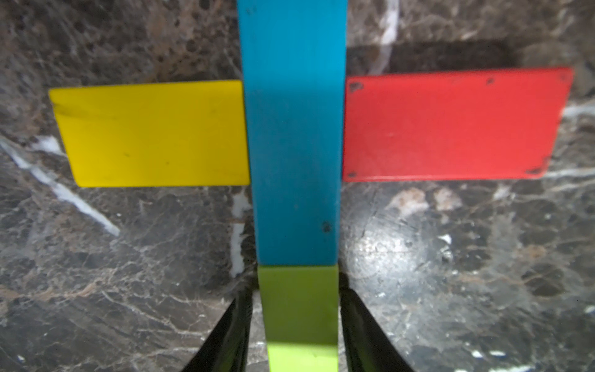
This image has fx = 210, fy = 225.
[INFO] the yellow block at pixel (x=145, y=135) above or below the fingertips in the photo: above
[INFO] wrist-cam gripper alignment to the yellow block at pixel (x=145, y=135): left: 4.6 cm, up: 7.0 cm
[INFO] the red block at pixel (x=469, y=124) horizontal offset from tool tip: right: 5.1 cm
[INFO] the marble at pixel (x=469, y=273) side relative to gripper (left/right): right
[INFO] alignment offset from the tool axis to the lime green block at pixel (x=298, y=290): right: 0.2 cm, up: 1.8 cm
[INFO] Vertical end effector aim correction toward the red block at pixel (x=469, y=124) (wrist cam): up
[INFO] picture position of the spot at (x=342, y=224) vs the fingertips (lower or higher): higher
